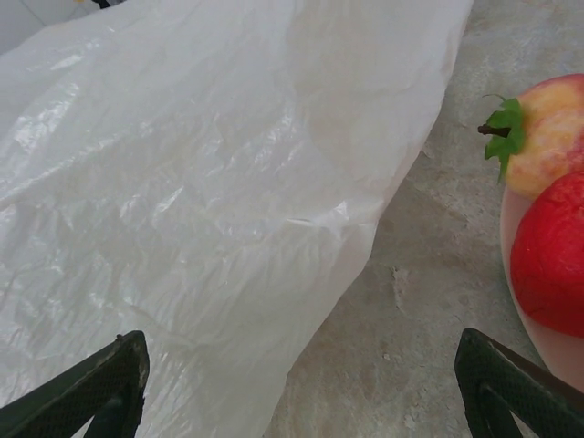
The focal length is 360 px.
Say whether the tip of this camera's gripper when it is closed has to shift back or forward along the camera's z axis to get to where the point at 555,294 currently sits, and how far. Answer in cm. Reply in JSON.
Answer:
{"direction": "forward", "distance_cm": 3.0}

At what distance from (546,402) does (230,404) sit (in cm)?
17.4

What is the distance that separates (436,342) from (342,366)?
4.9 cm

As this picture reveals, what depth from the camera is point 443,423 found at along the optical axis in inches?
6.14

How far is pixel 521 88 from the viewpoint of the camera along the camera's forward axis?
0.737 ft

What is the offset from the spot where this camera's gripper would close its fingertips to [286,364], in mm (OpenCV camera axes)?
(-7, 47, 107)

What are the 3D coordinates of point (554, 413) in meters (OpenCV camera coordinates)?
(0.043, 0.033, 0.059)

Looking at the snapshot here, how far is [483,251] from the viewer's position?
0.185m

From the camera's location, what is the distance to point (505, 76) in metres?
0.234

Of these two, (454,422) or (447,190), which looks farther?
(447,190)

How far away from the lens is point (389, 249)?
206 mm

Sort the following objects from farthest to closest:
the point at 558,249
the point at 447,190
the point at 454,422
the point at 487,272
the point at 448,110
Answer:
the point at 448,110 > the point at 447,190 > the point at 487,272 > the point at 454,422 > the point at 558,249

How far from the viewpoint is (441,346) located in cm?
17.2

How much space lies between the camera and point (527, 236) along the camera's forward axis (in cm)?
13.5

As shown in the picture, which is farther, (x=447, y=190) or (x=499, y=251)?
(x=447, y=190)

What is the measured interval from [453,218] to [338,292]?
3.04 inches

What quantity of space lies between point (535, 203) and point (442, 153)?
0.303 ft

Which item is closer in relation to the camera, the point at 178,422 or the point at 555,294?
the point at 555,294

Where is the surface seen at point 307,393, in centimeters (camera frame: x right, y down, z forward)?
(0.7, 9.0, 18.4)

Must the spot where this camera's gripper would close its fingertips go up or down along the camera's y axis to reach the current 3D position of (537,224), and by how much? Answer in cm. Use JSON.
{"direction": "up", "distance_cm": 3.3}

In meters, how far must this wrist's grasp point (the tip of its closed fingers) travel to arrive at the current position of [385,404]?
0.099

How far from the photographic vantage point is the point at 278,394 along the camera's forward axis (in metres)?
0.195

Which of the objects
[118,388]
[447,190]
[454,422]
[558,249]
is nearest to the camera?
[118,388]

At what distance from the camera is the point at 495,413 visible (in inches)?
3.15

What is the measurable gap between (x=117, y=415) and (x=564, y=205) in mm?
151

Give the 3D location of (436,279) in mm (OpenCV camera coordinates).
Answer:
(75, 32, 188)

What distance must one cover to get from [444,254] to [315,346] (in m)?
0.086
